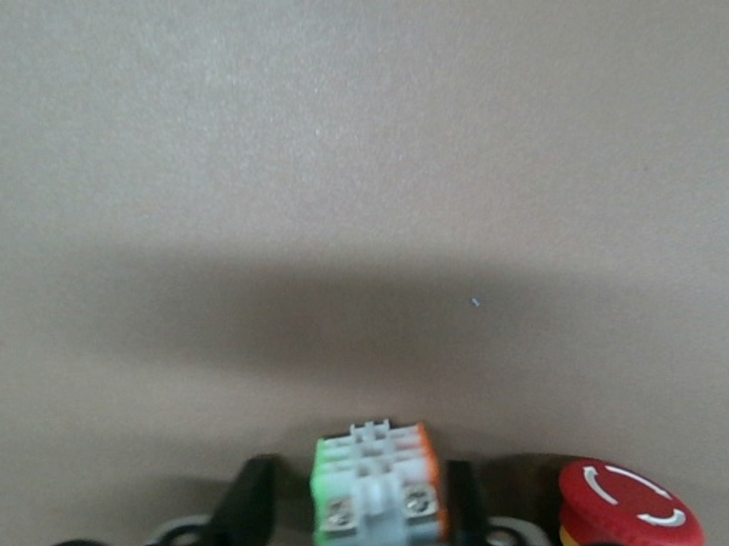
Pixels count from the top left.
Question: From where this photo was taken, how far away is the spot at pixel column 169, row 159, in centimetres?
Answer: 14.4 centimetres

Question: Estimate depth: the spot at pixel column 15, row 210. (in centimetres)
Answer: 14.4 centimetres

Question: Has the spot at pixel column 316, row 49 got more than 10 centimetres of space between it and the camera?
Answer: yes

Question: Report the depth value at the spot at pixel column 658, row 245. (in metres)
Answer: 0.157 metres

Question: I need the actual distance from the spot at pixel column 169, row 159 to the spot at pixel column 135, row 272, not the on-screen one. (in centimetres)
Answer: 3.1 centimetres

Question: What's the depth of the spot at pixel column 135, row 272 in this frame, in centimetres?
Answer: 14.8 centimetres

